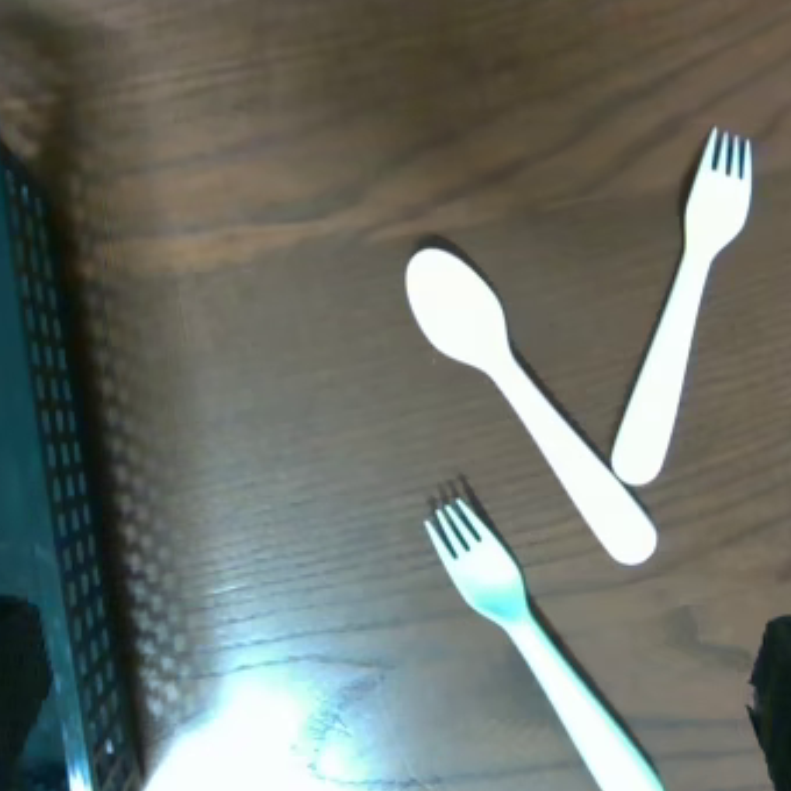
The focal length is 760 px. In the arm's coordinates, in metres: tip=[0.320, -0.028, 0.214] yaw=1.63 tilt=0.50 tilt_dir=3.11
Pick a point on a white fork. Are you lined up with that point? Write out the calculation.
White fork: at (717, 205)
Going straight down, the gripper lands at: (367, 508)
Error right in the picture ≈ 0.149 m
Error up in the picture ≈ 0.130 m
Picture right, in the arm's axes = (cos(yaw), sin(yaw)) = (cos(1.63), sin(1.63)) = (-0.059, 0.998)
Picture up, in the arm's axes = (-sin(yaw), cos(yaw)) = (-0.998, -0.059)
Move = error right * picture right + error up * picture up = 0.149 * (-0.059, 0.998) + 0.130 * (-0.998, -0.059) = (-0.139, 0.141) m
Target = tip + move = (0.320, -0.028) + (-0.139, 0.141) = (0.181, 0.113) m
Distance to move = sqrt((-0.139)^2 + 0.141^2) = 0.198 m
Lined up (within 0.02 m)? 0.198 >= 0.02, so no
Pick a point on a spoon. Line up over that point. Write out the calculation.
Spoon: at (454, 301)
Going straight down, the gripper lands at: (367, 508)
Error right in the picture ≈ 0.035 m
Error up in the picture ≈ 0.087 m
Picture right, in the arm's axes = (cos(yaw), sin(yaw)) = (cos(1.63), sin(1.63)) = (-0.059, 0.998)
Picture up, in the arm's axes = (-sin(yaw), cos(yaw)) = (-0.998, -0.059)
Move = error right * picture right + error up * picture up = 0.035 * (-0.059, 0.998) + 0.087 * (-0.998, -0.059) = (-0.089, 0.030) m
Target = tip + move = (0.320, -0.028) + (-0.089, 0.030) = (0.231, 0.002) m
Distance to move = sqrt((-0.089)^2 + 0.030^2) = 0.094 m
Lined up before the move (within 0.02 m)? 0.094 >= 0.02, so no
